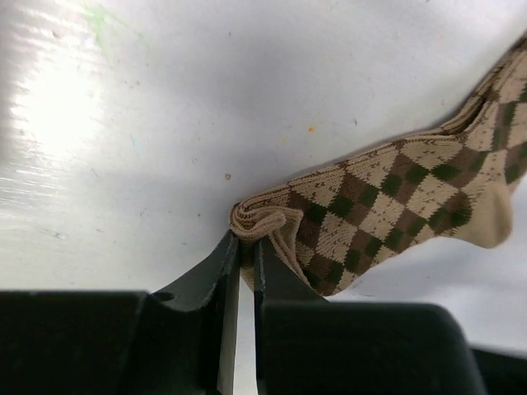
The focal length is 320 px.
Q: Which way, and how far, should the hand shift sideways to be centered on the tan sock?
A: 101 millimetres to the right.
Q: What's the remaining forward stroke to the tan sock?
A: 35 millimetres.
